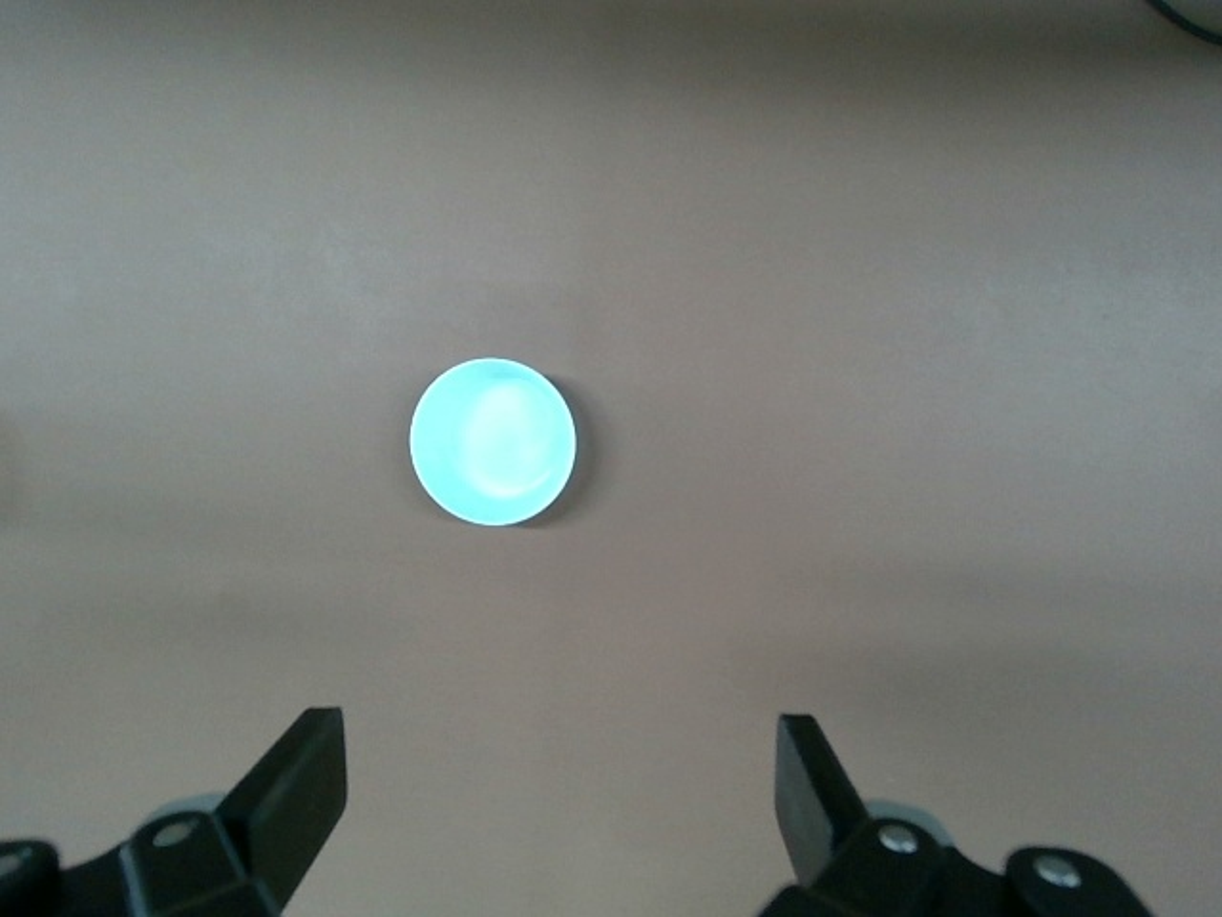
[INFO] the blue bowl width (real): 12.0 centimetres
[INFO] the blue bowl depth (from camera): 56.7 centimetres
